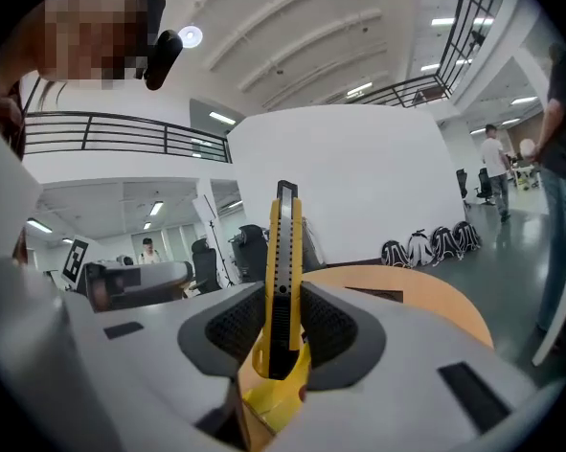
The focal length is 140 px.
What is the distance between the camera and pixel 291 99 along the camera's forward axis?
526.6 centimetres

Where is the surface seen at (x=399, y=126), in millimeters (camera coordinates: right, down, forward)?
(1766, -1456, 1532)

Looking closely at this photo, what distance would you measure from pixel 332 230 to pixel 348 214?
38.5 cm

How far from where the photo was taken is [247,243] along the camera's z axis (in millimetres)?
1329

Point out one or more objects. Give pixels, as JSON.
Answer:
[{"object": "knife", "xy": [283, 260]}]

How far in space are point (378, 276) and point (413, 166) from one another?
2.000 metres

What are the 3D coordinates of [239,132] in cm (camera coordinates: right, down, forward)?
(-113.4, -242.8, 326.8)

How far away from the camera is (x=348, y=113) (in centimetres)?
187.7

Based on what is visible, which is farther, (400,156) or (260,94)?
(260,94)

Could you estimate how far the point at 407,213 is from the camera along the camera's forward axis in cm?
171.5

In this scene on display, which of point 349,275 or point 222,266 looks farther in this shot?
point 222,266

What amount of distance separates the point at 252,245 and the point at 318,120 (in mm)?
2398

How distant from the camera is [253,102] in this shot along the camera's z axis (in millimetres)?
5017

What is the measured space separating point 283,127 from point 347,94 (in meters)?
5.461

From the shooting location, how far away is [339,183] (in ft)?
7.246

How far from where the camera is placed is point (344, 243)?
2.343m

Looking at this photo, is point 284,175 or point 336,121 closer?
point 336,121

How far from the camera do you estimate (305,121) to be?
7.557ft
